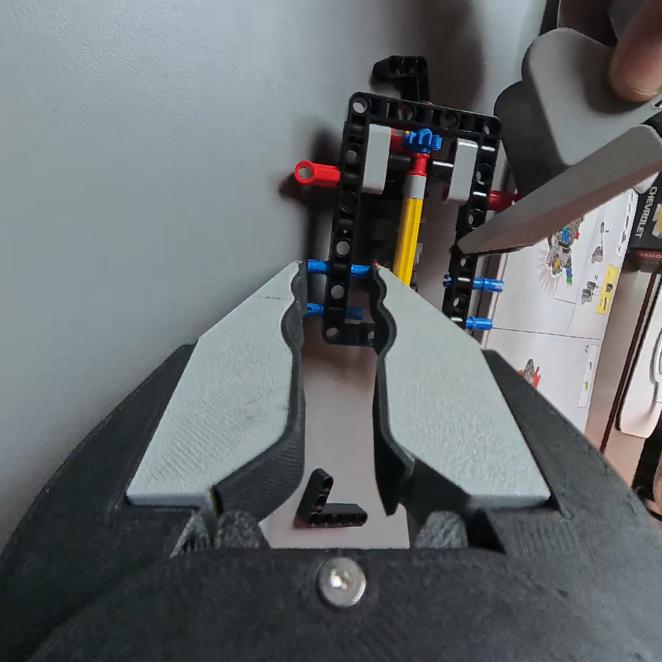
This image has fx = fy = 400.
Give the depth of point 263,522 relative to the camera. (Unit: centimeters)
17.2 cm.
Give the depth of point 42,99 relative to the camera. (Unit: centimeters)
9.7 cm.
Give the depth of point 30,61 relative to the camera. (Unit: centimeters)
9.4 cm.
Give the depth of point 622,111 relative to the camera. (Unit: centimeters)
12.4 cm.
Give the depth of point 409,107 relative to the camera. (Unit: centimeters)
13.3 cm.
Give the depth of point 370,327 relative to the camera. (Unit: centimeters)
15.2 cm.
